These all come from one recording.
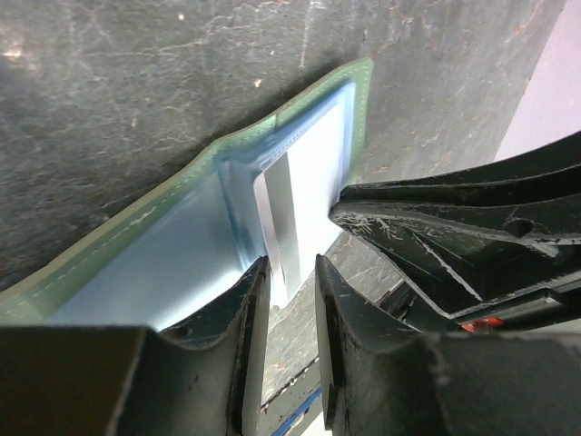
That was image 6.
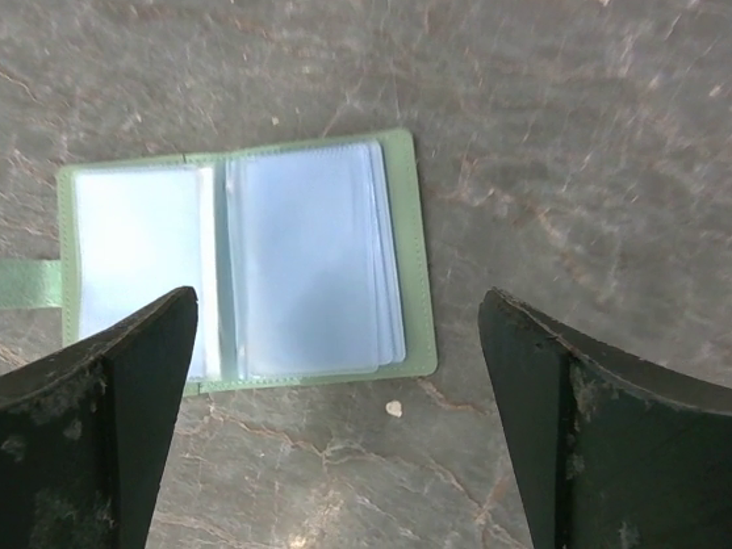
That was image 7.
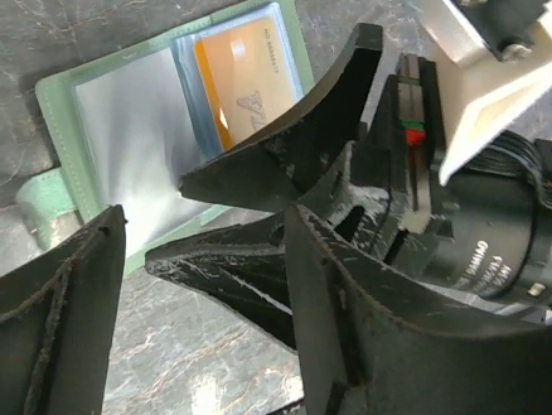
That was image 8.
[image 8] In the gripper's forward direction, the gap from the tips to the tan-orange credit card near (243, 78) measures 4.8in.
